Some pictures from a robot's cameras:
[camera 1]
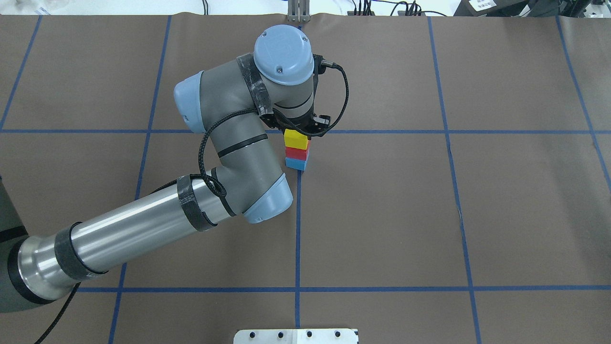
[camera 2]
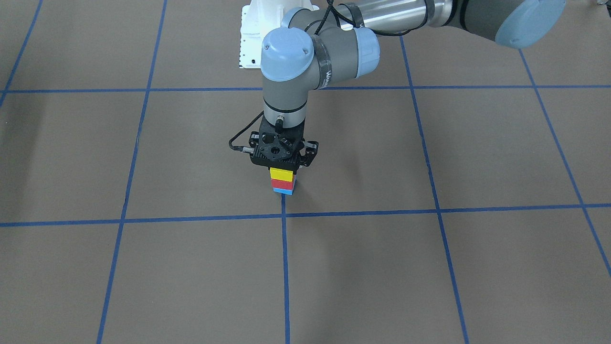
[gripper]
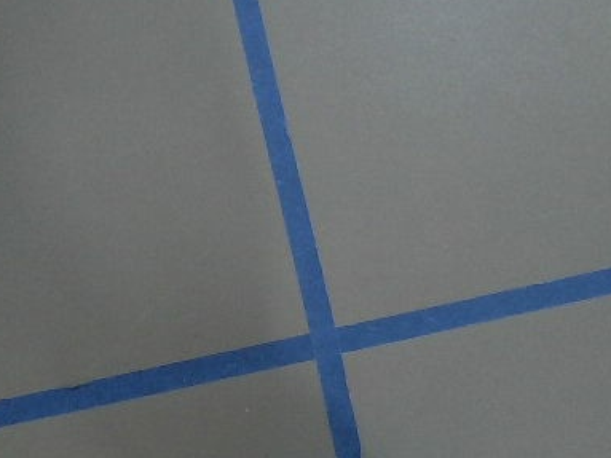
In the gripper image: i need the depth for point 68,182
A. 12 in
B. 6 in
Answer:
A
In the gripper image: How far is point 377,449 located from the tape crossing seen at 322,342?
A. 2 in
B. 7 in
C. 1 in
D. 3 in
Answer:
A
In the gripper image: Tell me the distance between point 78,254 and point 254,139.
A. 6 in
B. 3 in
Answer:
B
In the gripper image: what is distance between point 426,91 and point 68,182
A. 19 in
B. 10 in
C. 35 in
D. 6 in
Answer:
D
